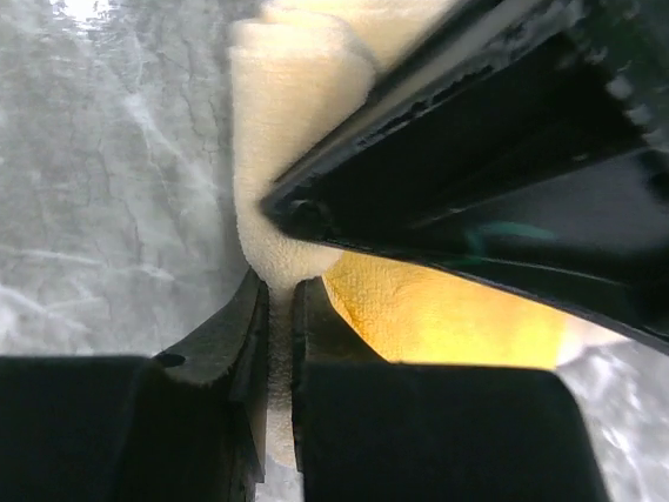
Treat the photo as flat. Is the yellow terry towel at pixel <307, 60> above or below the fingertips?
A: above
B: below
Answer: A
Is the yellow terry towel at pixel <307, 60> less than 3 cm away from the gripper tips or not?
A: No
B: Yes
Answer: A
